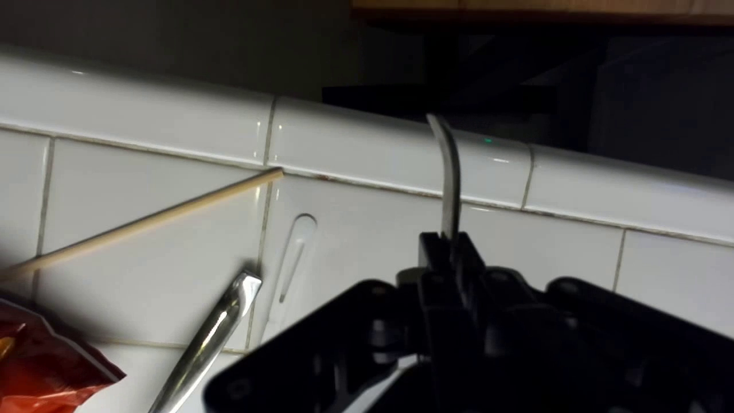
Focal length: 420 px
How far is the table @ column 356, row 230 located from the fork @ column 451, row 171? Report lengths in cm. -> Around 9.5cm
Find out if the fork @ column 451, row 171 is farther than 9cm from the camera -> Yes
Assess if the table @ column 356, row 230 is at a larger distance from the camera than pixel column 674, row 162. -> No
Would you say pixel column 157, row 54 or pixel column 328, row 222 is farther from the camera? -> Pixel column 157, row 54
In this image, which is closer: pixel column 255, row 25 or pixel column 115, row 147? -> Pixel column 115, row 147
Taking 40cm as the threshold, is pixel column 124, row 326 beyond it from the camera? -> No
